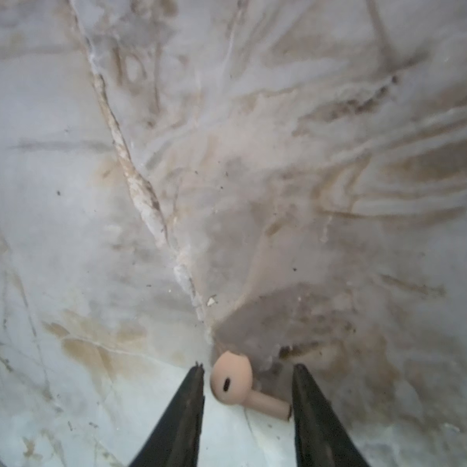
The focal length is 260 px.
How far must I translate sideways so my jaws align with the pale-pink plastic earbud at <231, 378> (centimeters)?
Answer:
0.5 centimetres to the left
At what distance from the camera does the pale-pink plastic earbud at <231, 378> appear (centimeters)?
Answer:
Approximately 9.4 centimetres
